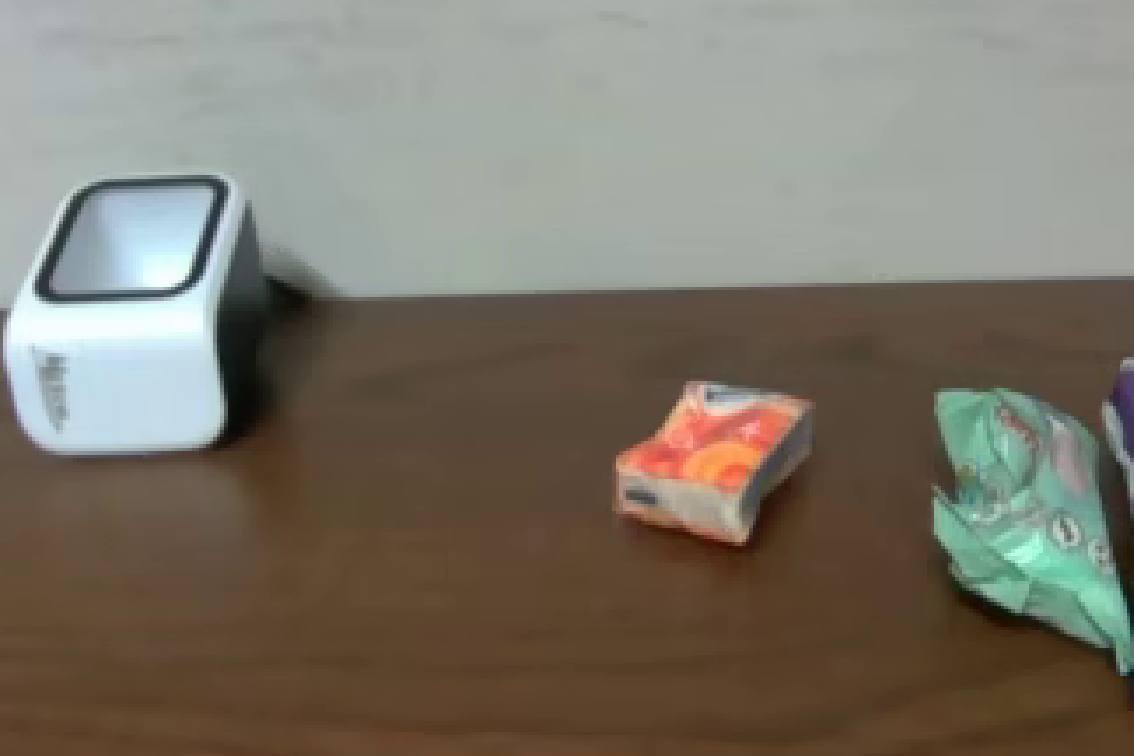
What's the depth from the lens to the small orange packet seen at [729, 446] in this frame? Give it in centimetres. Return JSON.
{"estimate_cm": 41.3}
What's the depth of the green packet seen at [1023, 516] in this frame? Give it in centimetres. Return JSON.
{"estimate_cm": 35.8}
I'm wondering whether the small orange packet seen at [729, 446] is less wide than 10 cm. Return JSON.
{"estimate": true}
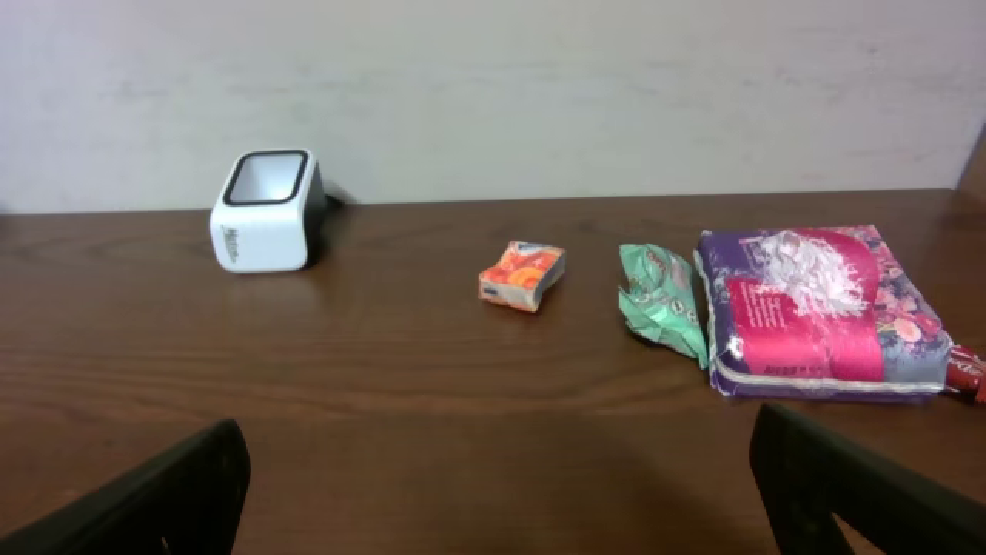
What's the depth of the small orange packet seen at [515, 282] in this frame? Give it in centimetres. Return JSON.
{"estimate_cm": 40.0}
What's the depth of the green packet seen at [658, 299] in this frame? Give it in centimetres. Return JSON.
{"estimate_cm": 35.8}
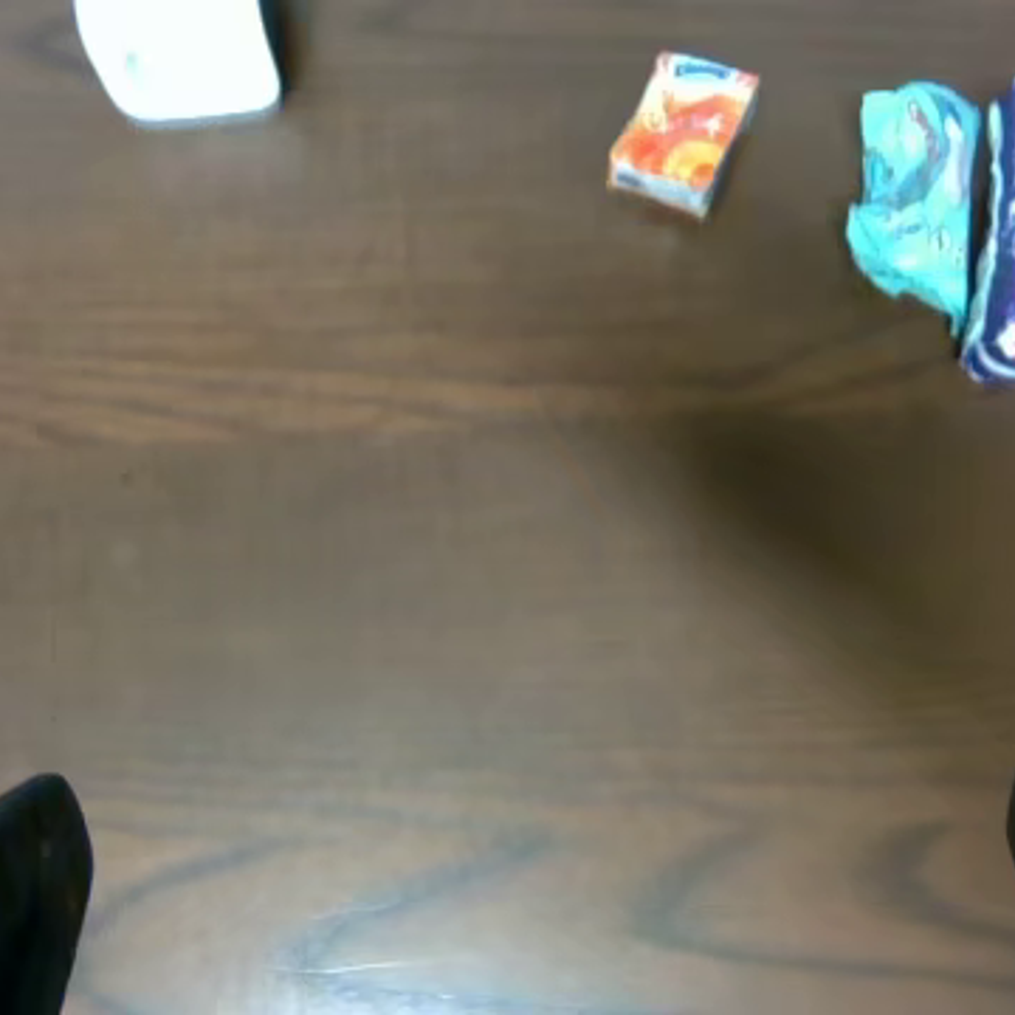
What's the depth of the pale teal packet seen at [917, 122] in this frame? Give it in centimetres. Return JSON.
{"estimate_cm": 41.8}
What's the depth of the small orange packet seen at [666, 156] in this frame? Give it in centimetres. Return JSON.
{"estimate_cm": 43.3}
